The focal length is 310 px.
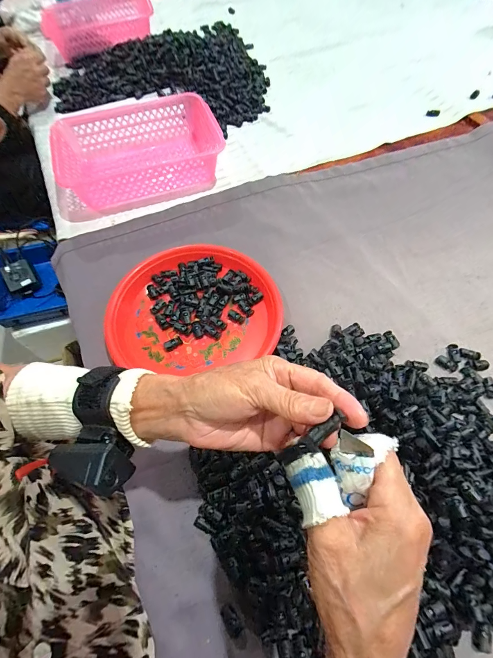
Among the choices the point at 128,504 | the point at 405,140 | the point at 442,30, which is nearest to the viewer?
the point at 128,504

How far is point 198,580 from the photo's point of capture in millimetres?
328

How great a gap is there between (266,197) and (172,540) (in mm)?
582

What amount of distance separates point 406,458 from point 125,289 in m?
0.443

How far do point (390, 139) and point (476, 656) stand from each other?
853 millimetres

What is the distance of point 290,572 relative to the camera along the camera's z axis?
12.11 inches

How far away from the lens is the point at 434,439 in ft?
1.155

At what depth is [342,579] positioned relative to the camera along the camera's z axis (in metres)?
0.149

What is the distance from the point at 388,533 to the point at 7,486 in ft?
0.937

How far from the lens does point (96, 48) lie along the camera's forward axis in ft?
3.177

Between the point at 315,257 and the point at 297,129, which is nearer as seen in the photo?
the point at 315,257

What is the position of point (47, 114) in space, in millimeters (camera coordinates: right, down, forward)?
(-502, -537, 789)

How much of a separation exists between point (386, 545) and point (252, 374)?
0.115m

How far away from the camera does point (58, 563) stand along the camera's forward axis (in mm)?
267

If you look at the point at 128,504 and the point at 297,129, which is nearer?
the point at 128,504

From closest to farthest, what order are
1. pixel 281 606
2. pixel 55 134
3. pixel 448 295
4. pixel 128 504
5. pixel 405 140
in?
pixel 281 606 < pixel 128 504 < pixel 448 295 < pixel 55 134 < pixel 405 140

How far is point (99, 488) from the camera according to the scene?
0.703 feet

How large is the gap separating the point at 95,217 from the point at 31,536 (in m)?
0.537

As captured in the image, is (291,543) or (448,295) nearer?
(291,543)

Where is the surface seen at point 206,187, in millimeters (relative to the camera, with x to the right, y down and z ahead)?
(-83, -289, 652)

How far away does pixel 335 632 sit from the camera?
145mm

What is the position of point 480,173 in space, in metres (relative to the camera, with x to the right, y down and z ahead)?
(0.474, -0.313, 0.661)

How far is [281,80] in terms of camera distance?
2.777ft
